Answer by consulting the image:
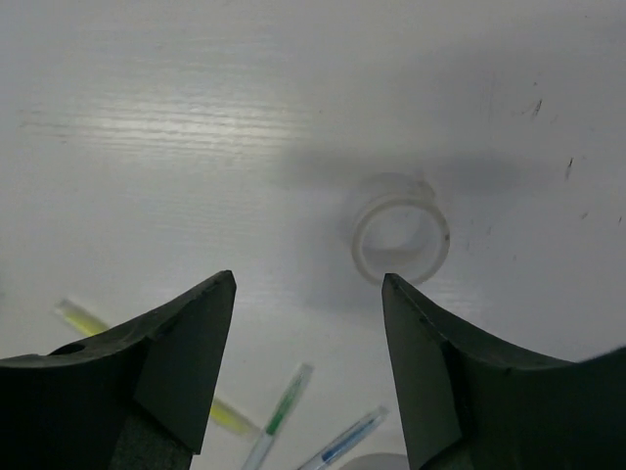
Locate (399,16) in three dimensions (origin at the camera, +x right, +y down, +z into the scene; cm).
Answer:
(3.8, -10.5, 18.6)

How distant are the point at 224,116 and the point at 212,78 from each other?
19 mm

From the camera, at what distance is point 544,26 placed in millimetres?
185

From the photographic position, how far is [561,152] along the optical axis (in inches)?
7.90

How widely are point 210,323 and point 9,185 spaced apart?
0.183 metres

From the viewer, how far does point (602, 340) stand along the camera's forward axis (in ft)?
0.755

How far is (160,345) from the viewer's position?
0.084m

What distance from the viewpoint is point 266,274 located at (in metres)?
0.226

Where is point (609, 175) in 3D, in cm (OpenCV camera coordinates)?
(15.4, -3.0, 20.3)

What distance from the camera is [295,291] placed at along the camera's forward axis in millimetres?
228

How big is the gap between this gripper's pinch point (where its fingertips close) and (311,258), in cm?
7.3

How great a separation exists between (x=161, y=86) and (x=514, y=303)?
0.760 ft

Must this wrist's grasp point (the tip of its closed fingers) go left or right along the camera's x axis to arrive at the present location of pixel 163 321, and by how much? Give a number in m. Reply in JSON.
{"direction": "left", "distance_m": 0.032}

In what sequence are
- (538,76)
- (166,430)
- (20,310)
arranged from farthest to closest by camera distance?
(20,310) → (538,76) → (166,430)

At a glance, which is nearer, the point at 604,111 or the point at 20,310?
the point at 604,111

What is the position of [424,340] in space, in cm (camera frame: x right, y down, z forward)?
(2.3, 2.4, 8.5)

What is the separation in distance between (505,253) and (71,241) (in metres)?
0.253

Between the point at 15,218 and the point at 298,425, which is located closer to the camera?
the point at 15,218

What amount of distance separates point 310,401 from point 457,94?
204 mm

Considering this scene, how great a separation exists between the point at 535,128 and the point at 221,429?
26.6cm

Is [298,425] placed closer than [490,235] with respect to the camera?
No

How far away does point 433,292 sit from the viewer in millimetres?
225

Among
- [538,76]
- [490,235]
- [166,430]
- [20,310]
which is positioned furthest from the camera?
[20,310]

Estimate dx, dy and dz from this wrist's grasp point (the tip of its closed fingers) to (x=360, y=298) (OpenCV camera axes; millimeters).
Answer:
(29, 20, 79)

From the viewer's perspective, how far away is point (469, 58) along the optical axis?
0.190 m

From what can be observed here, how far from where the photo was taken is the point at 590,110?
0.194 m

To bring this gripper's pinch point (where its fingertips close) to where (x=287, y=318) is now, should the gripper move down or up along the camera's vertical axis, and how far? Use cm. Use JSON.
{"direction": "down", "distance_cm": 3.3}
